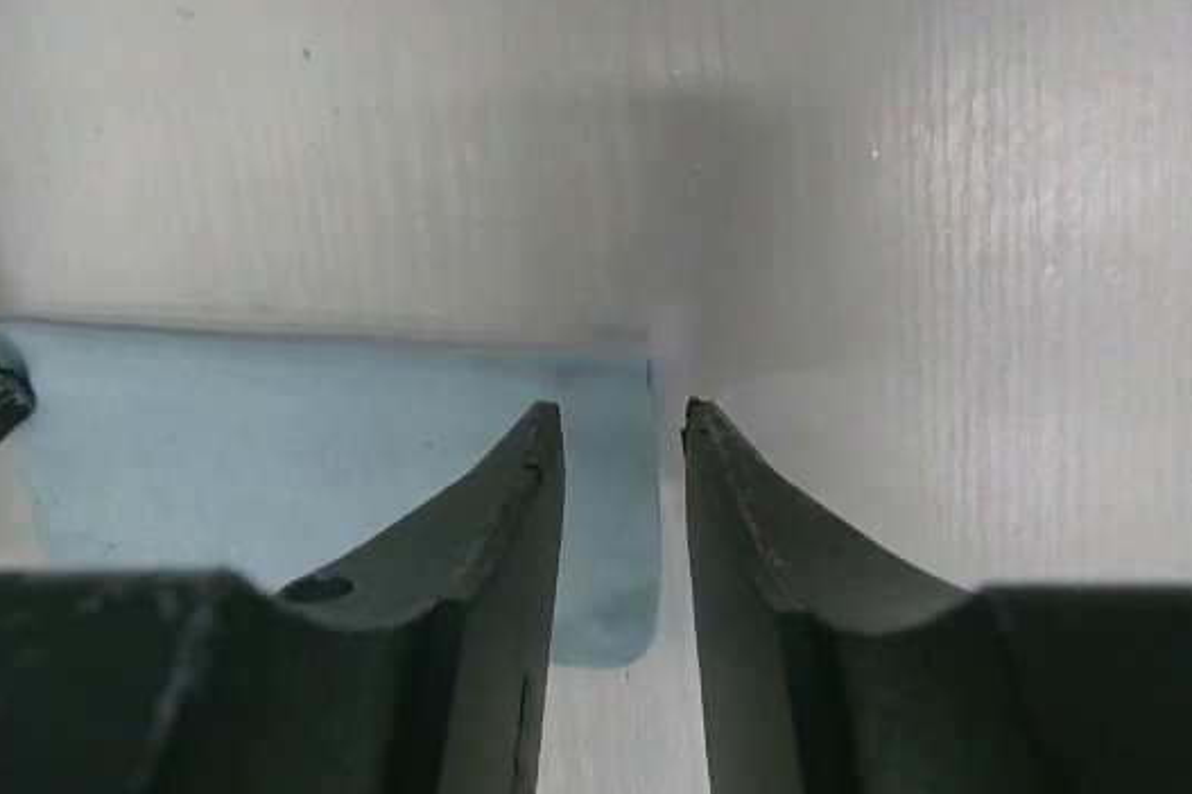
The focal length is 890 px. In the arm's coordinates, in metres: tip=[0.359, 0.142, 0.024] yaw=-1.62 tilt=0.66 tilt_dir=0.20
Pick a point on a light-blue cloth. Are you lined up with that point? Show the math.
Light-blue cloth: at (254, 453)
Spot straight below the gripper: (639, 386)
Gap right in the picture: about -0.085 m
Gap up in the picture: about -0.022 m
Picture right, in the arm's axes = (cos(yaw), sin(yaw)) = (cos(-1.62), sin(-1.62)) = (-0.049, -0.999)
Picture up, in the arm's axes = (-sin(yaw), cos(yaw)) = (0.999, -0.049)
Move = gap right * picture right + gap up * picture up = -0.085 * (-0.049, -0.999) + (-0.022) * (0.999, -0.049) = (-0.018, 0.086) m
Goal = tip + move = (0.359, 0.142) + (-0.018, 0.086) = (0.341, 0.228) m
Length of the move = sqrt((-0.018)^2 + 0.086^2) = 0.088 m
Lined up (within 0.02 m)? 0.088 >= 0.02, so no
